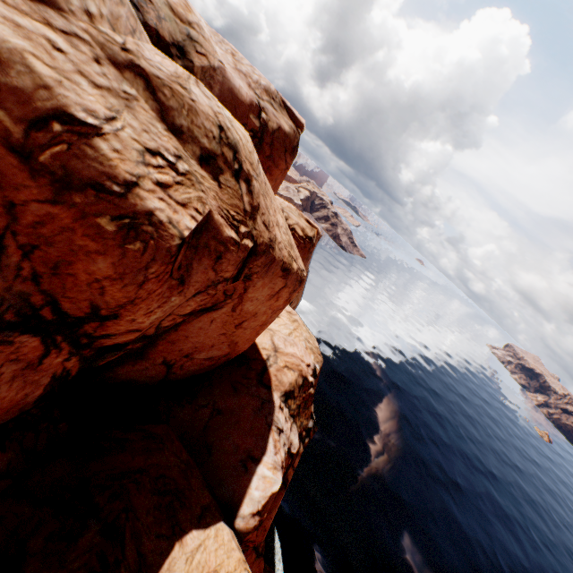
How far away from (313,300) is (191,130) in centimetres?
6364

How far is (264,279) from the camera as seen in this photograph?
45.7ft

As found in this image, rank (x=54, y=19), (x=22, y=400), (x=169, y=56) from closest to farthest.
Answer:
1. (x=54, y=19)
2. (x=22, y=400)
3. (x=169, y=56)

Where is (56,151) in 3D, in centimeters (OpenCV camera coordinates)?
(-454, -267, 567)

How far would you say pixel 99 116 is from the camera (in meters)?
6.37

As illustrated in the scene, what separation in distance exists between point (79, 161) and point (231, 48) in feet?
51.3

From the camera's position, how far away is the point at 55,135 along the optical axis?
567cm

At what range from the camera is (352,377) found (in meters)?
56.2

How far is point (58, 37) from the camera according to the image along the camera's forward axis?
6164 mm

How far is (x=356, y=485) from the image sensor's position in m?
37.4

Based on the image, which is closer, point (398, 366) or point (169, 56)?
point (169, 56)

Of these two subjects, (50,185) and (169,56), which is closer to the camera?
(50,185)

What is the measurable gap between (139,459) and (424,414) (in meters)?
68.6

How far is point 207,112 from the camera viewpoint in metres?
9.66

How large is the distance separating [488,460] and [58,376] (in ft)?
292

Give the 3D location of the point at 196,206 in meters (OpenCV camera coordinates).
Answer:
(-2.59, -2.31, 8.26)

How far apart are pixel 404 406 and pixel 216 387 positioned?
5608 cm

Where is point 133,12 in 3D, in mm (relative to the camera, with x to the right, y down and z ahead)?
(-4512, -8111, 8469)

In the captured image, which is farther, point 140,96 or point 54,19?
point 140,96

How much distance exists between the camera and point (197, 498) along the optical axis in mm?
11805

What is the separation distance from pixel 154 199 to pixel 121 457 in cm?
879

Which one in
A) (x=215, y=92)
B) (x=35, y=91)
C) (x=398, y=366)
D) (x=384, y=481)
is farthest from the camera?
(x=398, y=366)

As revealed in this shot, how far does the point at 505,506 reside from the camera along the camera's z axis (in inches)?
2249
